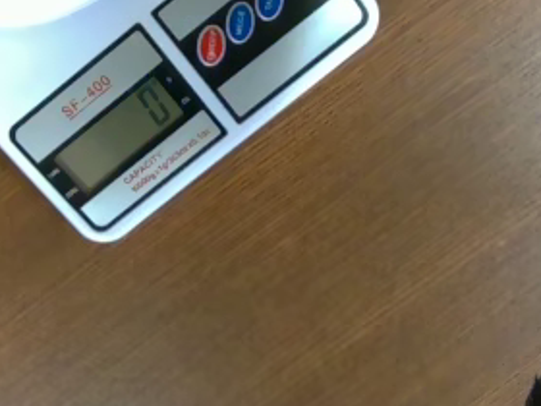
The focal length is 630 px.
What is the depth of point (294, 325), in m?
0.288
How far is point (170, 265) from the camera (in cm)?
28.0
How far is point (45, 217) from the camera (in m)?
0.274
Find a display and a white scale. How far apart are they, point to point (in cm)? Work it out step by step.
Display: pixel (145, 113), depth ≈ 25.0 cm
White scale: pixel (128, 51), depth ≈ 24.3 cm
Gap in the image plane ≈ 2.4 cm
Depth gap = 25.0 - 24.3 = 0.7 cm
Distance = √(gap in the image plane² + depth gap²) = √(2.4² + 0.7²) = 2.5 cm
